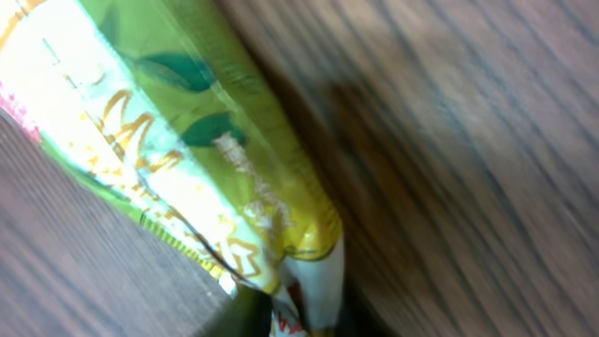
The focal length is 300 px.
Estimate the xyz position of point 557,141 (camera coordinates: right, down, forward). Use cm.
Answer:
(7.5, -0.7, 8.7)

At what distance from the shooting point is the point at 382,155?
3.85 inches

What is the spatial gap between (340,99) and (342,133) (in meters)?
0.011

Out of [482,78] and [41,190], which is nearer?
[482,78]

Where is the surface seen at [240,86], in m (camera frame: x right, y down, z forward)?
(-0.016, -0.023, 0.086)

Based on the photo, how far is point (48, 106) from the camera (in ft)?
0.274

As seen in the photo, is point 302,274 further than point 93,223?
No

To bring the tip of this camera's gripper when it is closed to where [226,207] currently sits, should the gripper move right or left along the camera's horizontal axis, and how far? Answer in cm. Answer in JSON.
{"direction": "left", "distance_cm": 1.8}

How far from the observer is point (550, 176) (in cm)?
8.9

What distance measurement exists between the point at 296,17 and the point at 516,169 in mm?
82

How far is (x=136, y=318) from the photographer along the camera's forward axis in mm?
130

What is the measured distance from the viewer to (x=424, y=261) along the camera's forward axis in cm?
10.0

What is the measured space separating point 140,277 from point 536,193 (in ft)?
0.482

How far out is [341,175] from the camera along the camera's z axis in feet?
0.333

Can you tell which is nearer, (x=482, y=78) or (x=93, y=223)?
(x=482, y=78)

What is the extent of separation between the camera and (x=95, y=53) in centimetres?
7.8

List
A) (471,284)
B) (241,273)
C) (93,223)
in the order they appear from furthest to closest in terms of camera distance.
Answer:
(93,223) → (471,284) → (241,273)

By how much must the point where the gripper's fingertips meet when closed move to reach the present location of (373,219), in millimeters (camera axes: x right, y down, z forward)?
(26, -17, 7)

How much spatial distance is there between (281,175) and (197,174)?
0.071ft

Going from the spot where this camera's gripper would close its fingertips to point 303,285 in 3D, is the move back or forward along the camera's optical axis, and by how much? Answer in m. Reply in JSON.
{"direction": "back", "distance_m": 0.017}

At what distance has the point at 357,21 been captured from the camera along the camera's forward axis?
3.67 inches

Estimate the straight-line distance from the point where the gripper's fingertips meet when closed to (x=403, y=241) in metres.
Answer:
0.038

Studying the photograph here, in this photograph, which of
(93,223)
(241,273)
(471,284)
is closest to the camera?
(241,273)

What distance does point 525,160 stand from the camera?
89 millimetres

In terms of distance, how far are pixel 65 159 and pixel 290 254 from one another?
0.071 metres

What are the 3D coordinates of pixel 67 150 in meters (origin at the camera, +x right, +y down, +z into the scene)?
(-0.065, -0.005, 0.086)
